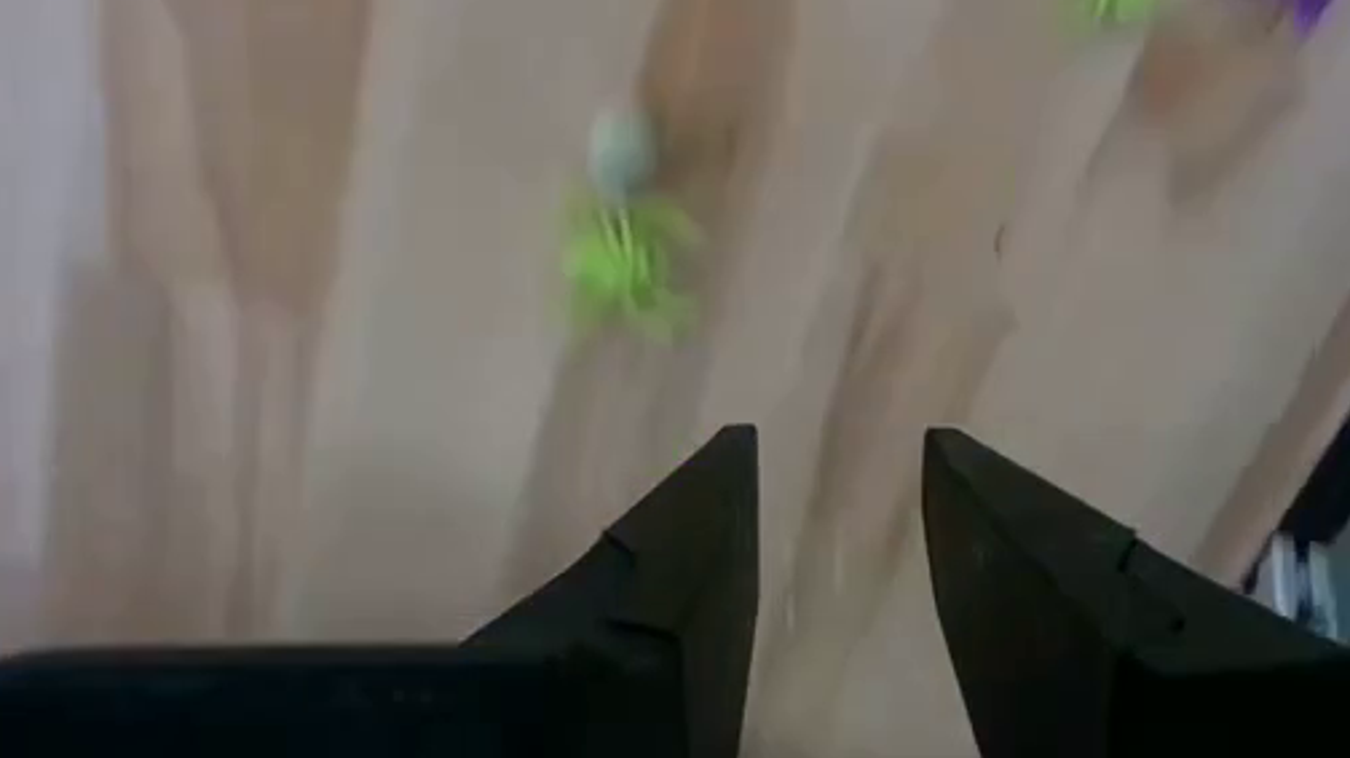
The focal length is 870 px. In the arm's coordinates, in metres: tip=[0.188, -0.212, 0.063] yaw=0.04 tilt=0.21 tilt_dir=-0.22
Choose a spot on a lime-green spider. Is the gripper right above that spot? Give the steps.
Lime-green spider: pixel (617, 253)
Spot straight below the gripper: (748, 276)
Offset right in the picture ≈ -0.025 m
Offset up in the picture ≈ 0.007 m
Picture right, in the arm's axes = (cos(yaw), sin(yaw)) = (cos(0.04), sin(0.04)) = (0.999, 0.040)
Picture up, in the arm's axes = (-sin(yaw), cos(yaw)) = (-0.040, 0.999)
Move = offset right × picture right + offset up × picture up = -0.025 × (0.999, 0.040) + 0.007 × (-0.040, 0.999) = (-0.025, 0.006) m
New position = tip + move = (0.188, -0.212) + (-0.025, 0.006) = (0.163, -0.206) m
Distance to move = √((-0.025)² + 0.006²) = 0.026 m
Lined up (within 0.02 m)? 0.026 ≥ 0.02, so no
